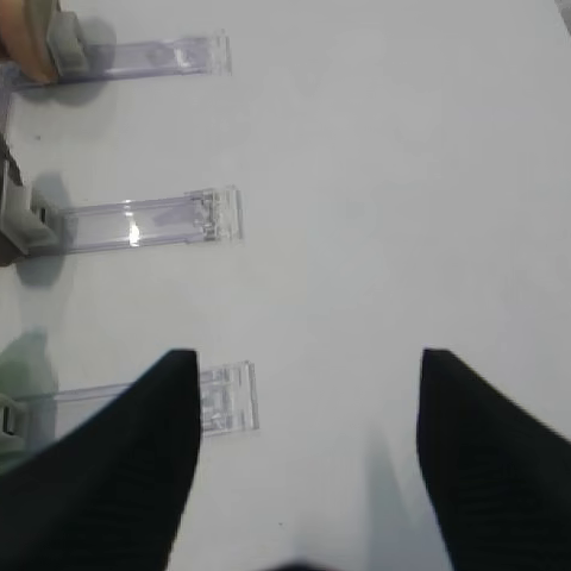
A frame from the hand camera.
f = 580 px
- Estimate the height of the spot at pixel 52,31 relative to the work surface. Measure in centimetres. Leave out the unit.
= 4.5
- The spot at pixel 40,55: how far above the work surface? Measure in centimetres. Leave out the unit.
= 4.6
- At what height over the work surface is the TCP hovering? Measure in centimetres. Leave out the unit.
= 21.7
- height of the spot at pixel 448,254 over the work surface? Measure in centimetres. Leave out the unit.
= 0.0
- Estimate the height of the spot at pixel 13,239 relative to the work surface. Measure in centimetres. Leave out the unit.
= 2.5
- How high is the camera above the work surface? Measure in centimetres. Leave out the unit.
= 33.8
